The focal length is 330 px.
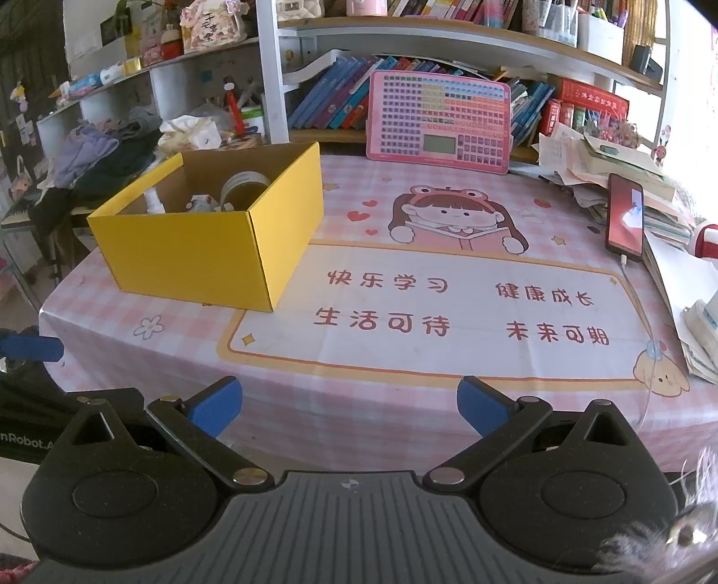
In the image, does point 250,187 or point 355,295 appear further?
point 250,187

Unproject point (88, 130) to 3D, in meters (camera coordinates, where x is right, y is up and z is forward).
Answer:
(-0.682, 0.446, 0.604)

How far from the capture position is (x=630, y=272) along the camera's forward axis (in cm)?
38.0

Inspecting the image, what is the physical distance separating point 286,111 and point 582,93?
2.475 ft

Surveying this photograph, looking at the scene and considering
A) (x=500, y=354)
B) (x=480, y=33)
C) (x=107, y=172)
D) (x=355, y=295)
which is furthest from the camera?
(x=107, y=172)

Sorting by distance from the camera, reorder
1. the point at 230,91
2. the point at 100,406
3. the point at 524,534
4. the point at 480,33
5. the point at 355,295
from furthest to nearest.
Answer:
the point at 230,91 > the point at 480,33 > the point at 355,295 > the point at 100,406 > the point at 524,534

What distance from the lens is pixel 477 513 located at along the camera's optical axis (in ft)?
0.149

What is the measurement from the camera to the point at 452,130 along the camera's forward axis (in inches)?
24.96

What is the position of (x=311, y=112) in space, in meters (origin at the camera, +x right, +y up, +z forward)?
(-0.088, 0.468, 0.750)

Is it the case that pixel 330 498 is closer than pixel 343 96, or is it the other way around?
pixel 330 498

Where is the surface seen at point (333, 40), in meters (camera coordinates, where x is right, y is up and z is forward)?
(-0.038, 0.742, 0.755)

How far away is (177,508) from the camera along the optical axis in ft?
0.142

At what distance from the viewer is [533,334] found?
0.310 meters

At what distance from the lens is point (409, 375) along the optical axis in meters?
0.285

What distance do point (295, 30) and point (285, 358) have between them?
79.3cm

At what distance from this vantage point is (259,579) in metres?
0.032

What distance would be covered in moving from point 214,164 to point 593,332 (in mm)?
568

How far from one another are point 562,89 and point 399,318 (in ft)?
2.442

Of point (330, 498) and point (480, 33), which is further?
point (480, 33)

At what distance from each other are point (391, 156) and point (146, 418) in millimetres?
708

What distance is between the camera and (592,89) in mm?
537

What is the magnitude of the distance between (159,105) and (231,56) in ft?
0.957

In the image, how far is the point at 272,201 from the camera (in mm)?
310
